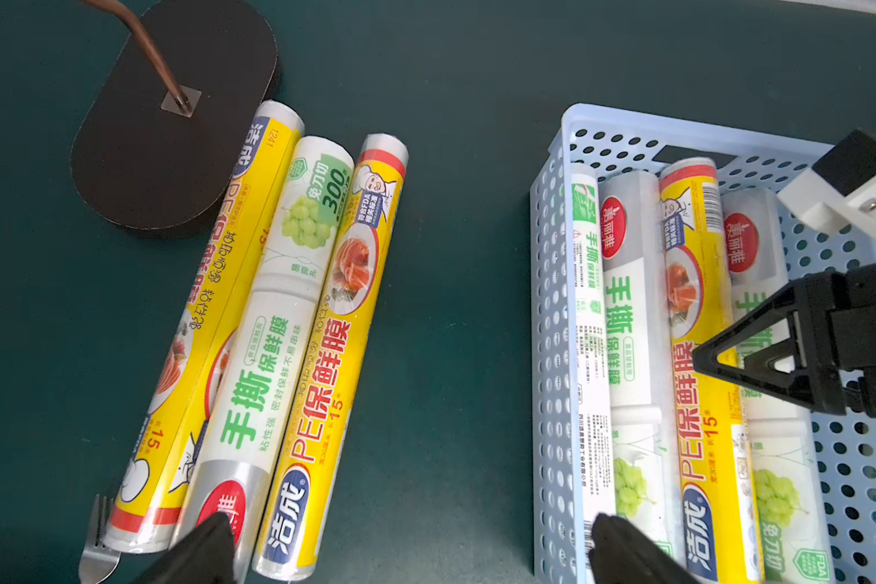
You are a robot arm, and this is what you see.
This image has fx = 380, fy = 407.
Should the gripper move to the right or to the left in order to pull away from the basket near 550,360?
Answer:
left
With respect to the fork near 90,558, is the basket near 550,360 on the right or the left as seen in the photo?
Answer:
right
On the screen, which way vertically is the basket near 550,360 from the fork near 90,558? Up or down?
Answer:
up
